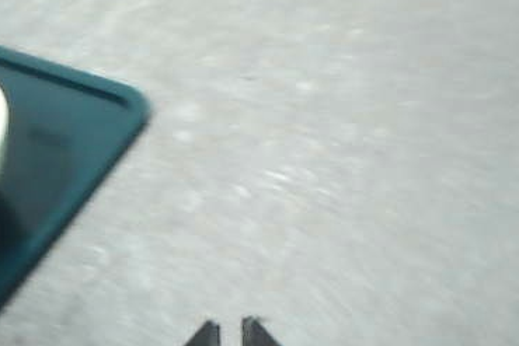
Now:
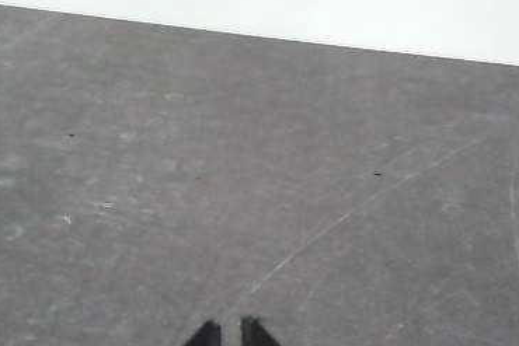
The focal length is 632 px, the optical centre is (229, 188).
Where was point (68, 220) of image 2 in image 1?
[243, 193]
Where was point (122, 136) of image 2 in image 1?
[302, 86]
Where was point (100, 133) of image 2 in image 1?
[278, 79]
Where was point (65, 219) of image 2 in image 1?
[240, 191]
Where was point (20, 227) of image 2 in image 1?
[197, 196]
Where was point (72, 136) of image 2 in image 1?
[249, 80]
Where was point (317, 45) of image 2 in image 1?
out of view
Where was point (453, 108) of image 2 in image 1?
out of view
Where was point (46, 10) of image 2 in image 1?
out of view
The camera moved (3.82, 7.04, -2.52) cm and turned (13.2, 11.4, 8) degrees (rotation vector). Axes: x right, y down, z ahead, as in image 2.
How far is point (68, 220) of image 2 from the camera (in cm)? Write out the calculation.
Match in image 1: (243, 193)
Lens distortion: small
Corrected for the turn = (243, 193) rotated by (-13.2, -11.4, -8) degrees = (126, 350)
Parallax in y = 350 - 220 = 130 px
Pixels from centre = 350 - 188 = 162 px
Depth = (focal length · move down - pixels from centre · move ahead) / parallax = (632 · 7.04 - 162 · (-2.52)) / 130 = (4449.28 - (-408.24)) / 130 = 4857.52 / 130 = 37.4 cm
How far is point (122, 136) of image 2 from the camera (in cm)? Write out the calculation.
Match in image 1: (302, 86)
Lens distortion: small
Corrected for the turn = (302, 86) rotated by (-13.2, -11.4, -8) degrees = (171, 232)
Parallax in y = 232 - 136 = 96 px
Pixels from centre = 232 - 188 = 44 px
Depth = (focal length · move down - pixels from centre · move ahead) / parallax = (632 · 7.04 - 44 · (-2.52)) / 96 = (4449.28 - (-110.88)) / 96 = 4560.16 / 96 = 47.5 cm
